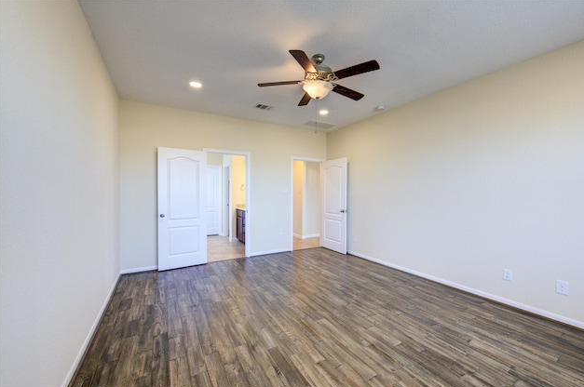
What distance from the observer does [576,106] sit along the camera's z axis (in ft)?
7.76

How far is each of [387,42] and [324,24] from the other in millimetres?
698

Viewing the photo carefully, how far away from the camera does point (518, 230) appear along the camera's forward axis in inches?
108

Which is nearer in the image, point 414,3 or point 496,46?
point 414,3

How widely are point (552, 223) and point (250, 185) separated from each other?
170 inches

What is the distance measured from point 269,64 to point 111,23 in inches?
57.6

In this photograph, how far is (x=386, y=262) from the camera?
4336 mm

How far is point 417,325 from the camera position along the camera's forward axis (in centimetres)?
240

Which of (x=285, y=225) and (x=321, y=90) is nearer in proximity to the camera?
(x=321, y=90)

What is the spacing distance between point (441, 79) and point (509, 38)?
84 cm

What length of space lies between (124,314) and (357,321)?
8.09 ft

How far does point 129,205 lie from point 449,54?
15.7 ft

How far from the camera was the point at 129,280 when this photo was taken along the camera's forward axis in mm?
3588

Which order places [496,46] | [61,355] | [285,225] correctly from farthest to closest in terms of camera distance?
[285,225] → [496,46] → [61,355]

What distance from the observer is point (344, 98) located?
3680 millimetres

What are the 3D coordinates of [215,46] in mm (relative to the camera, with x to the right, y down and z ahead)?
(-763, -1479, 2434)

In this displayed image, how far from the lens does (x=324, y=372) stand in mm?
1769

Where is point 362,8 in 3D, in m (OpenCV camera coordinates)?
(0.57, -1.48, 1.93)

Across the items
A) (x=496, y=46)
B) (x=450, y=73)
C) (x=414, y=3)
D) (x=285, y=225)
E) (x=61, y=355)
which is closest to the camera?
(x=61, y=355)

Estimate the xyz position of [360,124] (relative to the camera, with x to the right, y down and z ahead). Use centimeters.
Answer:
(140, -141, 490)

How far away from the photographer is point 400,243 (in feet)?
13.4

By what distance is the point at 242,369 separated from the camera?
1800 mm

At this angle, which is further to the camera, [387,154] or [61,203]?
[387,154]
